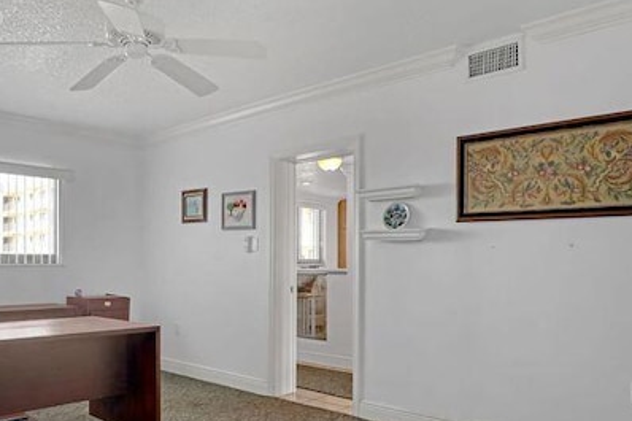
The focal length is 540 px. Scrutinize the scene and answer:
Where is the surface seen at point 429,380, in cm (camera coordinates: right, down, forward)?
(76, 116, 366)

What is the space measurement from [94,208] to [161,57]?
126 inches

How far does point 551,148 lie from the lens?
3.32 meters

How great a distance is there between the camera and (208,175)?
5.22 meters

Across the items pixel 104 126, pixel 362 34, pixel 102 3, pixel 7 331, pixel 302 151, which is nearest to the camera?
pixel 102 3

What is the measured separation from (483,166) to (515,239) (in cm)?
50

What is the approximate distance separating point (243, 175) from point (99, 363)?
225 centimetres

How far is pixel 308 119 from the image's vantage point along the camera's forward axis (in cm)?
450

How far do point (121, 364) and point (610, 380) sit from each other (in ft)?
9.49

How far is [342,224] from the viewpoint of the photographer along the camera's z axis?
31.1 ft

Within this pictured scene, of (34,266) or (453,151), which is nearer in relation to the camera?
(453,151)

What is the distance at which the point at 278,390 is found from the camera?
4.55 meters

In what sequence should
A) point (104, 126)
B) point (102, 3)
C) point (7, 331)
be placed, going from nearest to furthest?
1. point (102, 3)
2. point (7, 331)
3. point (104, 126)

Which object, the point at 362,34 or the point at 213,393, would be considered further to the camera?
the point at 213,393

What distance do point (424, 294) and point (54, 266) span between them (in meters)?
3.64

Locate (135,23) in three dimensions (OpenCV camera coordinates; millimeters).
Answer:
(-857, -882, 2547)

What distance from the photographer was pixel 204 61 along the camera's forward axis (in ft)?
12.4

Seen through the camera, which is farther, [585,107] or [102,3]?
[585,107]

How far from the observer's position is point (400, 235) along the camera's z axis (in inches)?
148

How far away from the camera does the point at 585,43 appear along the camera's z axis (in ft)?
10.8

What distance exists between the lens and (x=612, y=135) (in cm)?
314

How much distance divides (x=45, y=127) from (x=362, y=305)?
3.57m

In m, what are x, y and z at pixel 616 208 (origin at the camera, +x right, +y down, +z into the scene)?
(1.59, 0.01, 3.08)
